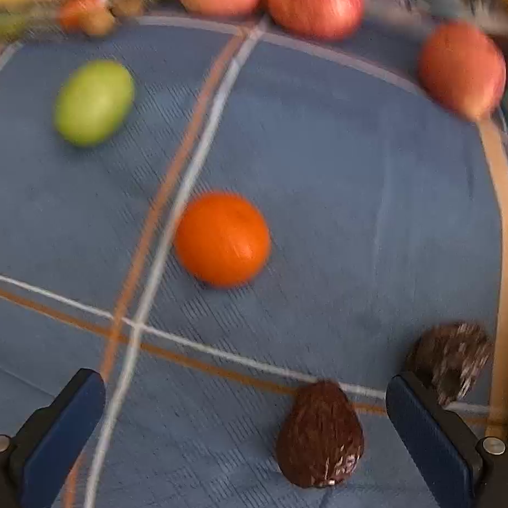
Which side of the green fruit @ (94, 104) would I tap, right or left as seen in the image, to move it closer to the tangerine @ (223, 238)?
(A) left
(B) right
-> A
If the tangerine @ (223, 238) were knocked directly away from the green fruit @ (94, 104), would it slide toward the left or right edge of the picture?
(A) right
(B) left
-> A
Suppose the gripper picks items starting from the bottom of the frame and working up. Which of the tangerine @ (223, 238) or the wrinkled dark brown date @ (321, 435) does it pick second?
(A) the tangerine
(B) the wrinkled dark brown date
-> A
